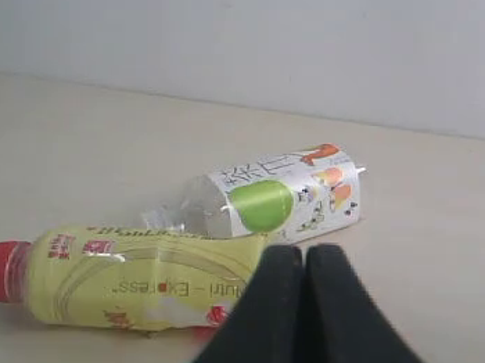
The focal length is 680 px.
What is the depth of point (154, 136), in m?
0.756
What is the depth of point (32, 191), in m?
0.651
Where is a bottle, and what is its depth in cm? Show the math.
Position in the image: (85, 276)
Edges: (119, 327), (125, 229)
Size in the image = sqrt((125 - 119)^2 + (327 - 229)^2) = 98 px
True size: about 6.2 cm
Distance = focal length * true size / size in the image = 680 * 6.2 / 98 = 43.0 cm
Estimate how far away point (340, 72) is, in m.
0.762
